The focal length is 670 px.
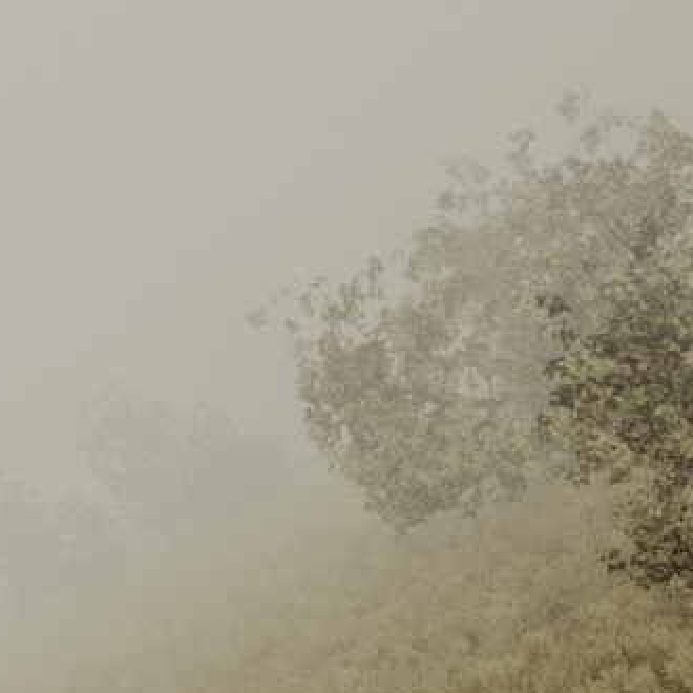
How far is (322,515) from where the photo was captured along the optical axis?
22253 mm

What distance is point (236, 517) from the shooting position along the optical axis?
1068 inches

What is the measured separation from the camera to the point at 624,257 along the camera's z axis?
785cm

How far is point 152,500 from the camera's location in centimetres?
2854

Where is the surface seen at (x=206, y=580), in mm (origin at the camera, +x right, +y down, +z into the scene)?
(-3792, 6697, 19922)

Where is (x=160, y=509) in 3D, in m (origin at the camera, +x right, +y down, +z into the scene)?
(-7.26, 6.65, 28.71)

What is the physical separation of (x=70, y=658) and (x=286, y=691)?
10.6 meters

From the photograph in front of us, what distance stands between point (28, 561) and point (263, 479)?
9.18 m

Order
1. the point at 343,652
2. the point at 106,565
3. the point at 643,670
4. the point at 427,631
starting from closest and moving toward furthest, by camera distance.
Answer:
the point at 643,670, the point at 427,631, the point at 343,652, the point at 106,565

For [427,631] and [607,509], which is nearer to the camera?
[427,631]

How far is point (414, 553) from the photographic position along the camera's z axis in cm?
1282

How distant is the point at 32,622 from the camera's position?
24129 millimetres

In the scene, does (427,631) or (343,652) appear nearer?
(427,631)

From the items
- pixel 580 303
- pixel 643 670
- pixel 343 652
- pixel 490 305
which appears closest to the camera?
pixel 643 670

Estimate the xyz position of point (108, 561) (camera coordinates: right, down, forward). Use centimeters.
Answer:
(-869, 815, 2693)

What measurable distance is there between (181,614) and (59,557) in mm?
10847

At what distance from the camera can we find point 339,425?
38.2 ft

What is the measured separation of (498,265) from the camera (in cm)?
1440

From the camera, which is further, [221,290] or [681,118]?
[221,290]

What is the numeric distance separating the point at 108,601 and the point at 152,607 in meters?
4.50

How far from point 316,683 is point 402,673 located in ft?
4.50

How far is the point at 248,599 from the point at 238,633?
1.27 m
